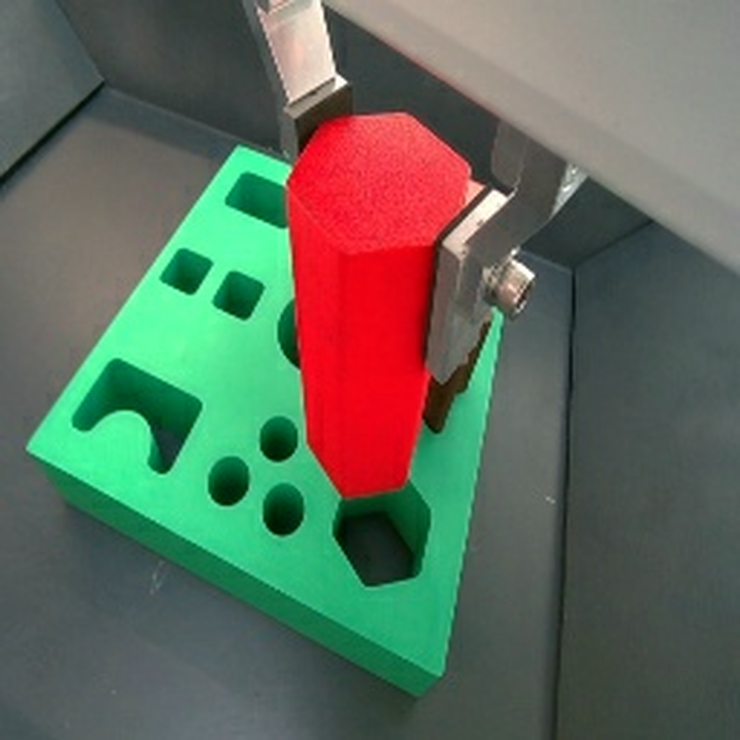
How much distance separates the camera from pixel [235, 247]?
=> Depth: 0.315 m.
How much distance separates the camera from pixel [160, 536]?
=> Depth: 0.238 m.
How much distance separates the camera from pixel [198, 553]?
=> Depth: 0.230 m.
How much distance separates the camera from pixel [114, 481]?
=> Depth: 0.231 m.
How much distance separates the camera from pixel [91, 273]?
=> Depth: 0.355 m.
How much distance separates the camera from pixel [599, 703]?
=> Depth: 0.232 m.
